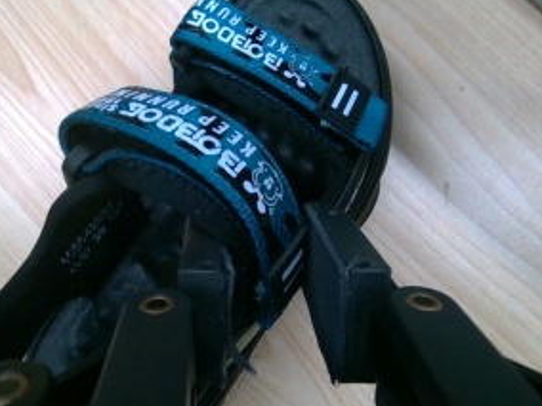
Compute the norm of the vector from the surface at x=367, y=397 to the surface at x=437, y=4. (in m)
Answer: 0.168
How far does the surface at x=48, y=100 lie from the point of view of this shot? (in m)
Answer: 0.176
For this photo, is the surface at x=518, y=130 or the surface at x=233, y=237 closer to the camera?
Answer: surface at x=233, y=237
Please tell me the depth of the surface at x=367, y=397 as seen from the camera. (in m)
Answer: 0.174
